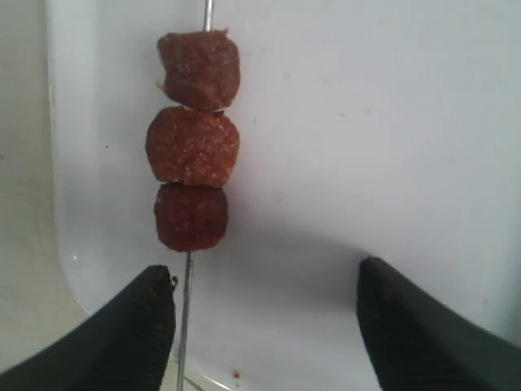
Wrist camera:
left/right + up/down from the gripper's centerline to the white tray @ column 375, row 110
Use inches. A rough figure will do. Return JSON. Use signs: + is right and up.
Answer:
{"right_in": 1, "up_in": 2}
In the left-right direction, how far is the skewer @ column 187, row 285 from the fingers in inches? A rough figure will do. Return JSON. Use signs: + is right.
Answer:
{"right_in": -1}
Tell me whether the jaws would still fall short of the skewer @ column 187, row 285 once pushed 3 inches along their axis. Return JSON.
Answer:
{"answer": false}
